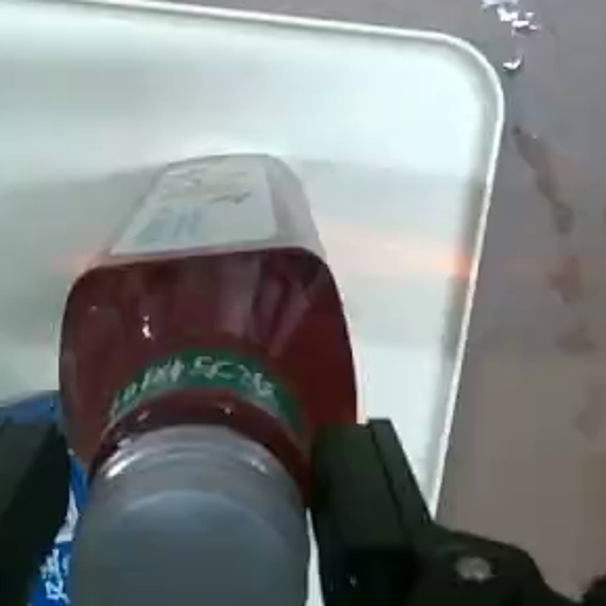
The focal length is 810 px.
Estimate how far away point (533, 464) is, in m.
0.387
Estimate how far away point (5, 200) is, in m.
0.363
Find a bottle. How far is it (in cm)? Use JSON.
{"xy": [172, 592], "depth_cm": 12.3}
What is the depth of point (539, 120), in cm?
35.7
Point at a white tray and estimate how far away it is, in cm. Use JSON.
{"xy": [36, 105], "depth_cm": 35.5}
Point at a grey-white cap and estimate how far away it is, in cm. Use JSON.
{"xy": [189, 554], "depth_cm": 12.1}
